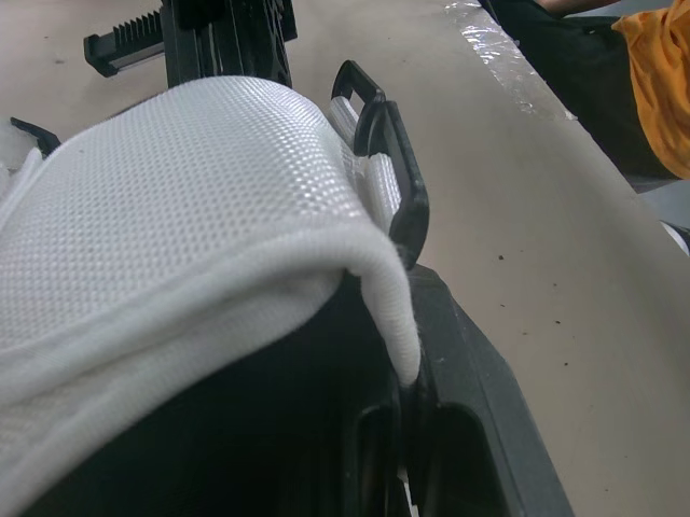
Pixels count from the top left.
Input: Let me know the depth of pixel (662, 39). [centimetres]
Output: approximately 73.4 cm
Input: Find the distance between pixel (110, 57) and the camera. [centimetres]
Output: approximately 15.0 cm
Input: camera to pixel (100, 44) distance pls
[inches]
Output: approximately 5.9 in
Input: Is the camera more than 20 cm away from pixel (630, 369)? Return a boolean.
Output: false
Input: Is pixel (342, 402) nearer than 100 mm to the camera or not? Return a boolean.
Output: true
